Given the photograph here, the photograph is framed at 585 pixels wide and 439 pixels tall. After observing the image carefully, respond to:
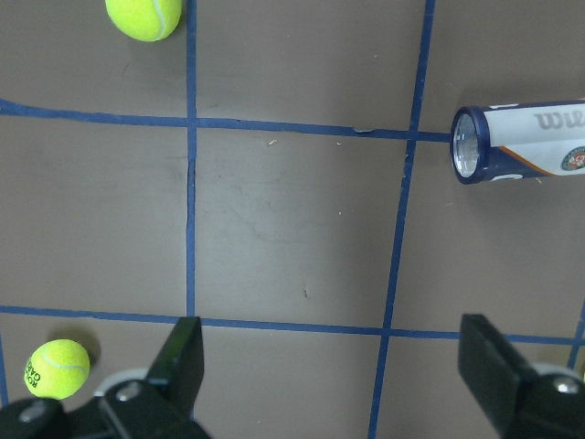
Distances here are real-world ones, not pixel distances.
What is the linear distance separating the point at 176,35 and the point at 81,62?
0.104 metres

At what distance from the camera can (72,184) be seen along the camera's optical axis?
0.474 metres

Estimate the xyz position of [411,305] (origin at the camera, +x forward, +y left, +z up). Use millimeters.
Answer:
(514, -134, -104)

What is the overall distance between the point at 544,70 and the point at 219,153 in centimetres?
35.5

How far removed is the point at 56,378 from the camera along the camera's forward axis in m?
0.466

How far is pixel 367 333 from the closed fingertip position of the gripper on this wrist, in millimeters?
385

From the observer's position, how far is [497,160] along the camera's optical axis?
39.8 cm

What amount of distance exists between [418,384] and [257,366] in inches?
8.07

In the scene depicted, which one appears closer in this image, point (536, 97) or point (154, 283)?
point (536, 97)

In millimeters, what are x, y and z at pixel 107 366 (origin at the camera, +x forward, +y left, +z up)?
(533, 241, -185)

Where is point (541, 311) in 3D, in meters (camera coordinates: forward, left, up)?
(0.516, -0.293, -0.113)

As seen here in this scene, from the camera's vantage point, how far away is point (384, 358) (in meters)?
0.533

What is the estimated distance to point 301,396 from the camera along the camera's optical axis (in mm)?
546

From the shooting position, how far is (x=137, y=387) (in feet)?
0.330

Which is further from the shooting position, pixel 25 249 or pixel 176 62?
pixel 25 249

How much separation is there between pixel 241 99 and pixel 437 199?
24.2cm

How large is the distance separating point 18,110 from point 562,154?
1.818ft

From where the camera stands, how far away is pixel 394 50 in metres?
0.441

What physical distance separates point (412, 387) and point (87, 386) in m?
0.413

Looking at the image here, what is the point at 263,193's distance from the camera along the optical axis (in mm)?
478

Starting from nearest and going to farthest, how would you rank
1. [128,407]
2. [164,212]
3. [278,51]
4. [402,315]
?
[128,407], [278,51], [164,212], [402,315]

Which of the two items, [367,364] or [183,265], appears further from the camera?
[367,364]

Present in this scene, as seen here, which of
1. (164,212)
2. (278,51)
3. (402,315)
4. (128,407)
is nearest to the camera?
(128,407)

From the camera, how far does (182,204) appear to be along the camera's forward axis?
0.481 m

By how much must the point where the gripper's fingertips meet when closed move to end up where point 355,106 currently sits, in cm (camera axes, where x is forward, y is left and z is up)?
(29.5, -4.7, 15.7)

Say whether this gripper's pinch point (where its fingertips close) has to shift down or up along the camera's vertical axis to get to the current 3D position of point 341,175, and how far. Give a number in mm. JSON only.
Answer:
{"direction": "up", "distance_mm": 86}

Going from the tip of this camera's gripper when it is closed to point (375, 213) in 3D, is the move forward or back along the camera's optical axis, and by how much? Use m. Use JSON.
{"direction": "forward", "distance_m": 0.325}
